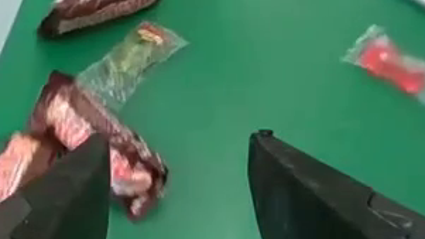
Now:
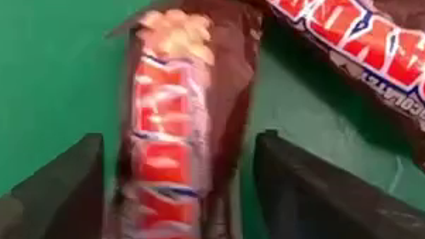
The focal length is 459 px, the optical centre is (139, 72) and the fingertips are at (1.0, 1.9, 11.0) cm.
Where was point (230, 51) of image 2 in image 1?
[41, 156]
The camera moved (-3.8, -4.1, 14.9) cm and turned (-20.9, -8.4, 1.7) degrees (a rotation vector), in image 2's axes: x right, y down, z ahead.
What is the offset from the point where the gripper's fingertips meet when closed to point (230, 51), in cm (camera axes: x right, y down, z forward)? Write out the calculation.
In image 1: (41, 156)
Lens distortion: small
With the camera's turn undone = (41, 156) rotated by (20.9, 8.4, -1.7) degrees = (110, -12)
Shift in x = 110 - 230 = -120 px
Pixels from centre = 110 - 139 = -29 px
Depth = (focal length * move right - pixels from centre * move ahead) / shift = (459 * (-3.8) - (-29) * 14.9) / (-120) = (-1744.2 - (-432.1)) / (-120) = -1312.1 / (-120) = 10.9 cm
Right of the camera = (x - centre x) * depth / focal length = (230 - 139) * 10.9 / 459 = 2.2 cm
Down from the camera = (y - centre y) * depth / focal length = (51 - 72) * 10.9 / 459 = -0.5 cm
Offset = (right, down, depth) - fingertips = (2.2, -0.5, 10.9) - (1.0, 1.9, 11.0) = (1.2, -2.4, -0.1) cm
Would the fingertips close on that exact spot? no
